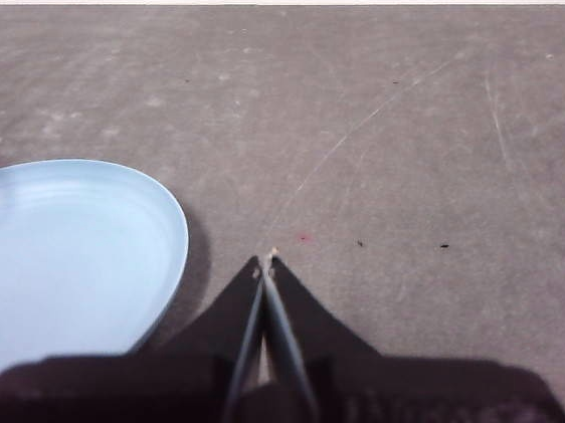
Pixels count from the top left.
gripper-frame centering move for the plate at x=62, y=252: 12.8 centimeters left; 7.5 centimeters down
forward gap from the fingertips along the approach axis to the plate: 13.8 centimeters
